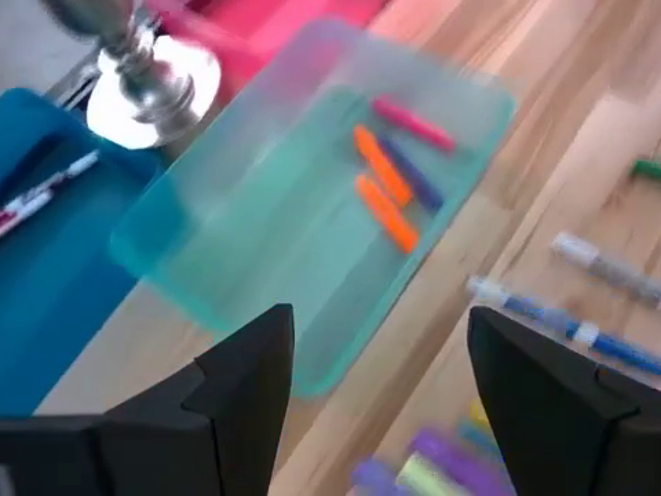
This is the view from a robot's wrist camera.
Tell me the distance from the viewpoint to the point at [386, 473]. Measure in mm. 273 mm.
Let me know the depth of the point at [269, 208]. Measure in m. 0.378 m.
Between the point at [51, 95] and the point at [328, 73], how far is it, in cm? 28.9 cm.
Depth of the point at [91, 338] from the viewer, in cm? 35.4 cm.
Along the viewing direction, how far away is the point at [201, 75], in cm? 40.5 cm.
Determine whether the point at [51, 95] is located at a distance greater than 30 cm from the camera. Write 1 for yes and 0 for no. 1
